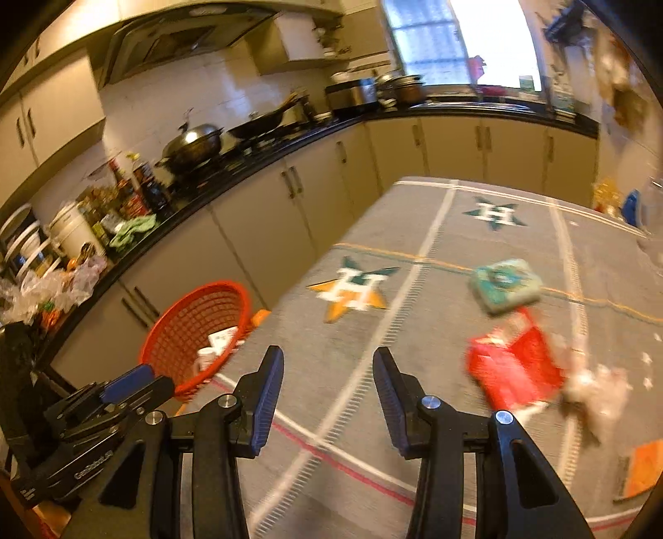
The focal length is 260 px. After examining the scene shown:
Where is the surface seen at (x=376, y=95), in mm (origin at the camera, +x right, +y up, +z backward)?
(321, 1238, -1286)

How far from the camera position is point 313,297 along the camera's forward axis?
303mm

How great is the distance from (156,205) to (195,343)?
69.1 cm

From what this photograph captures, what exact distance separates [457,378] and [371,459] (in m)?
0.097

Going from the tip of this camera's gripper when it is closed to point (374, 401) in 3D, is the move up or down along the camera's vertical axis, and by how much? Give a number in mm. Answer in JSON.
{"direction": "down", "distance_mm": 59}

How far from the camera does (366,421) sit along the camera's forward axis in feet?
0.595

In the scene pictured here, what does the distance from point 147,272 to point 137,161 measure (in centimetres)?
45.9

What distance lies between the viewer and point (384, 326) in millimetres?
246

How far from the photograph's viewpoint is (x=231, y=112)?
1.184 metres

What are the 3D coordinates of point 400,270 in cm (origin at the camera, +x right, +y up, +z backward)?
(8.9, 1.9, -29.9)

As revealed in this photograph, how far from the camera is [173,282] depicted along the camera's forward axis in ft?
2.366

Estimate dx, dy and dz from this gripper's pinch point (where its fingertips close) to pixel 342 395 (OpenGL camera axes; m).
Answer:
(0.012, -0.057, -0.075)

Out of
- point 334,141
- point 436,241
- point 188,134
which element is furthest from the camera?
point 334,141

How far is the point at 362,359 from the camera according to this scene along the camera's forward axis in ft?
0.741

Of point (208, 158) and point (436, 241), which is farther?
point (208, 158)

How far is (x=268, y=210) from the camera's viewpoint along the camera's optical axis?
977 millimetres

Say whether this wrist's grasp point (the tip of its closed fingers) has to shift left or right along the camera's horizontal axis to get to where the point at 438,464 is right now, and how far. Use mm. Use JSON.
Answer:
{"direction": "right", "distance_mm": 28}

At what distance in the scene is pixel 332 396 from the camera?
0.205 metres

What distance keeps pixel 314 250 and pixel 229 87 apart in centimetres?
116.4

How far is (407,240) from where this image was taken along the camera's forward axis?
33.9 centimetres

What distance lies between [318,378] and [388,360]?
132 mm

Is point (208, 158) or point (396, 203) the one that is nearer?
point (396, 203)

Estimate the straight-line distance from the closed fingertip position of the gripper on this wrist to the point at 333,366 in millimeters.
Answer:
106

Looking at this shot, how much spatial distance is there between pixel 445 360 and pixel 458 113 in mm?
1394

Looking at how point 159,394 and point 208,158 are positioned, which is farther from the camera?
point 208,158

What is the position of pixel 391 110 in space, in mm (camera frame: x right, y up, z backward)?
(408, 1117, -1291)

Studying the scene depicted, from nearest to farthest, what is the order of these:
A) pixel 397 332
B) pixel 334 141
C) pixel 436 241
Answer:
1. pixel 397 332
2. pixel 436 241
3. pixel 334 141
